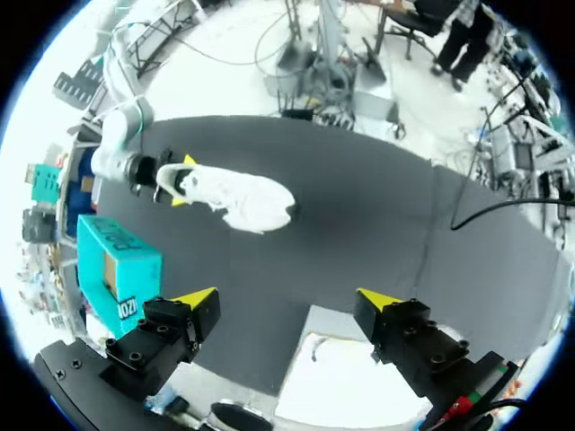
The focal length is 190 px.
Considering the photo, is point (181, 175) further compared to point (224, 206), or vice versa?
point (181, 175)

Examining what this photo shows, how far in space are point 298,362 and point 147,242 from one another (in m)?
0.509

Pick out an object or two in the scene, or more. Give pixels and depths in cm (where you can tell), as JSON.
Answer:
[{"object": "loose shoe", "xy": [239, 197], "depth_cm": 31.3}, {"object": "teal shoebox", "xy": [118, 269]}, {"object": "white shoebox", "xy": [350, 381]}]

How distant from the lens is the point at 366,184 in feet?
1.159

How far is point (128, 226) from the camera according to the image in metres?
0.476

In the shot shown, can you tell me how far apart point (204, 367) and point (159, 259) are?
0.351 meters

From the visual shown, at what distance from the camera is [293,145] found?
0.385 metres

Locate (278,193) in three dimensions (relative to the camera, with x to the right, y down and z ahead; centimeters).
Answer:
(-1.6, -4.7, 32.6)

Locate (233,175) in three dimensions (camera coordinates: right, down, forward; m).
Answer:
(-0.100, -0.081, 0.328)

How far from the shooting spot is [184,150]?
0.442 meters

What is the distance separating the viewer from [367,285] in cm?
34.1

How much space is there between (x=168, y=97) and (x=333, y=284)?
7.734 ft

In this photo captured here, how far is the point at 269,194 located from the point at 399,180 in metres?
0.267

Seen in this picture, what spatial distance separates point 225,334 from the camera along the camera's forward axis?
390mm

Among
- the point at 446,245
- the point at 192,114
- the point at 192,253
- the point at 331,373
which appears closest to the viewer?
the point at 331,373

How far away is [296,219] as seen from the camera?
14.75 inches

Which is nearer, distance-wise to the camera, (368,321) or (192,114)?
(368,321)

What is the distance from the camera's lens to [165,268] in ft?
1.417
